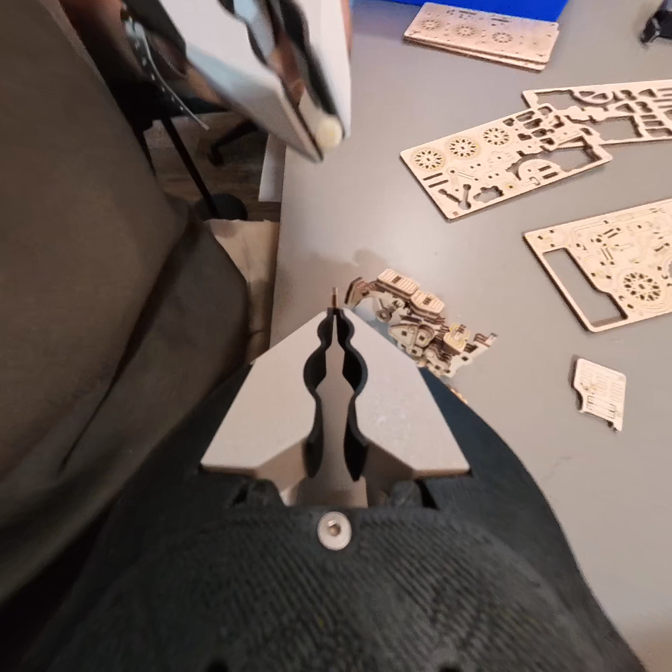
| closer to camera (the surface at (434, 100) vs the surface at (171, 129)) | the surface at (434, 100) |
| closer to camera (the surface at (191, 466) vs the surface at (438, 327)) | the surface at (191, 466) |
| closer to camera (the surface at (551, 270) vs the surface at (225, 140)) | the surface at (551, 270) |
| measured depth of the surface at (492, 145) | 26 cm |
